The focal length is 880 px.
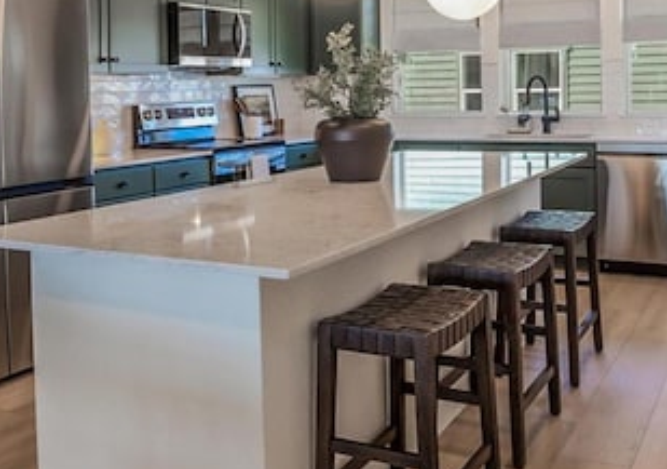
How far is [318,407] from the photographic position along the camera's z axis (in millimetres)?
2279

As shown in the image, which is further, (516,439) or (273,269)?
(516,439)

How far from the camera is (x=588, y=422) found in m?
3.26

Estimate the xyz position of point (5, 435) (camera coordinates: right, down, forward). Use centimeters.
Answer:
(-121, 74, 333)

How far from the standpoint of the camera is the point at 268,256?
194 cm

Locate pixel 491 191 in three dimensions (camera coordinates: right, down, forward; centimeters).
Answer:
(54, -15, 297)

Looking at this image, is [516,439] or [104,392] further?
[516,439]

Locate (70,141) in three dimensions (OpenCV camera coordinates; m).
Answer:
(-1.23, -0.44, 4.13)

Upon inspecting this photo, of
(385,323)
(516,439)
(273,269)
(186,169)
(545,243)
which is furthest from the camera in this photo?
(186,169)

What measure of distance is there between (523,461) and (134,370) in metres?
1.32

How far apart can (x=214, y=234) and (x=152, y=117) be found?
3.59 m

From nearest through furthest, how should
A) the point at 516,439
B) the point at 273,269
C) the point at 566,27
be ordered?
the point at 273,269 < the point at 516,439 < the point at 566,27

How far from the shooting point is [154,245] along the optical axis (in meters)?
2.10

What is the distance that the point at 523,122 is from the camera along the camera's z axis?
6409 mm

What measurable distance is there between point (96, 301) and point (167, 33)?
3321 mm

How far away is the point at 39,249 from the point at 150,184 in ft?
9.15

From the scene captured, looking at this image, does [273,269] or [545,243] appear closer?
[273,269]

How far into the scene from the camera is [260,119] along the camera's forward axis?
21.3 ft

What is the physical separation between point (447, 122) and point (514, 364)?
13.5 feet

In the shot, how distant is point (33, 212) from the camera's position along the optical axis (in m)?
3.98

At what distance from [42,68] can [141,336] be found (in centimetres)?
207

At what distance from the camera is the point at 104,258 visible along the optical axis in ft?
6.88

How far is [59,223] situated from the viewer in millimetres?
2468
